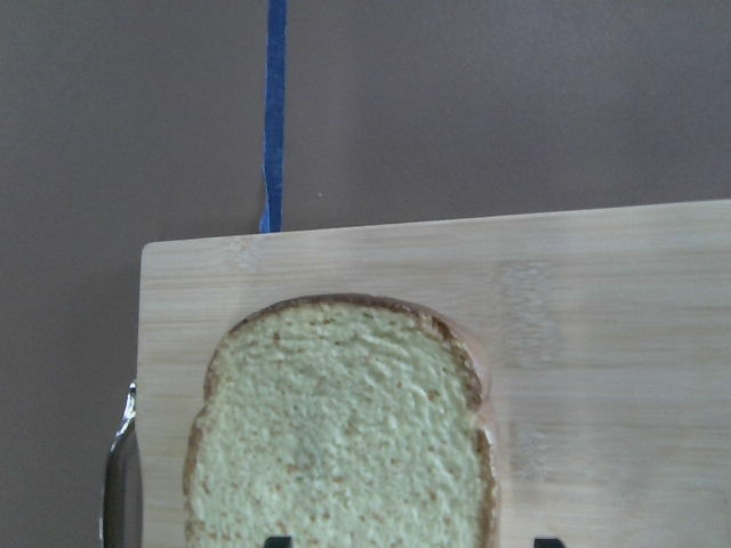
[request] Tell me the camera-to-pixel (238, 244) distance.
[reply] approx. 230 millimetres
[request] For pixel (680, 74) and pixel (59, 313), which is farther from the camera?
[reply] pixel (59, 313)
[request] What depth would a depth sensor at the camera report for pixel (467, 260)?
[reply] approx. 201 millimetres
